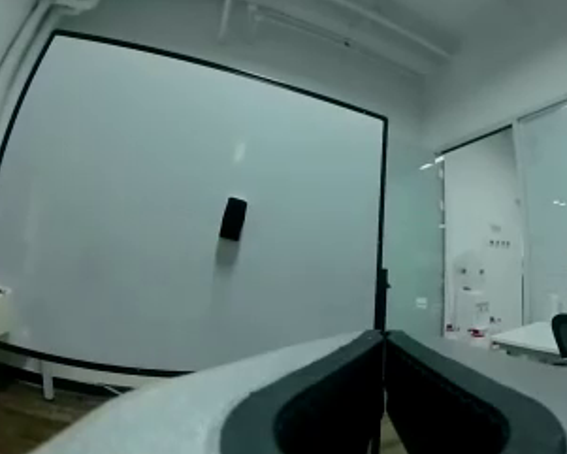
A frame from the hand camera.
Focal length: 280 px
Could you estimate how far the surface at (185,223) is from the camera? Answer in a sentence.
The camera sees the surface at (185,223) at a depth of 78.1 centimetres.
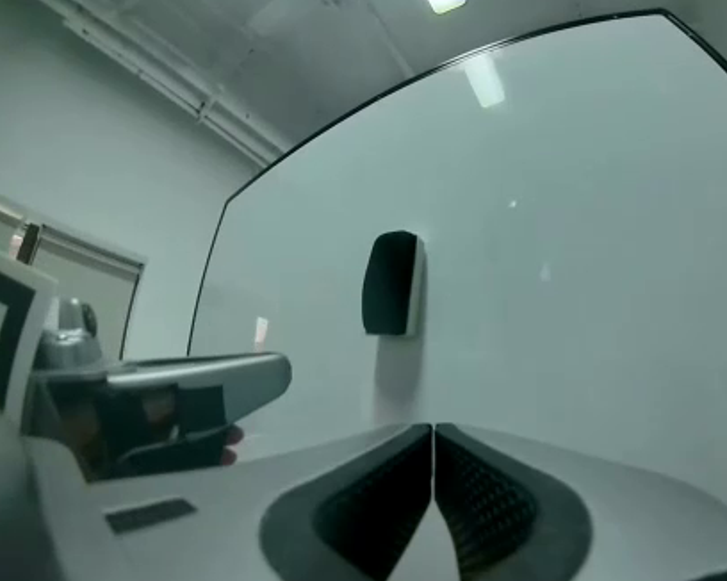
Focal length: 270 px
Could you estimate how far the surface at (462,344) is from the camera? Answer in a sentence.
The camera sees the surface at (462,344) at a depth of 23.3 centimetres.
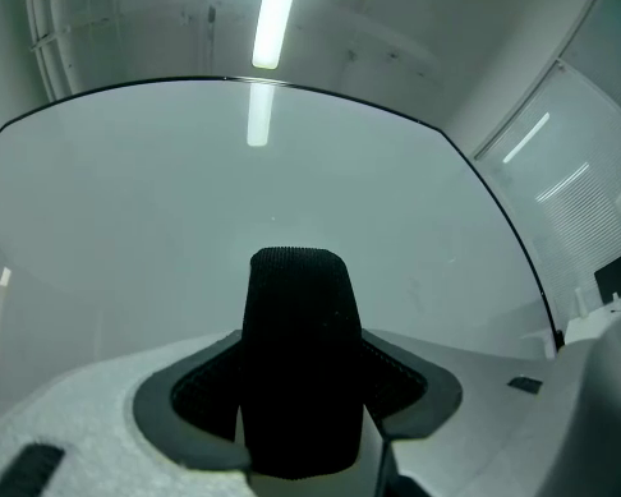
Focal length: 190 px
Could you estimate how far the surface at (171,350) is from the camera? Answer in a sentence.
The camera sees the surface at (171,350) at a depth of 8.4 centimetres.
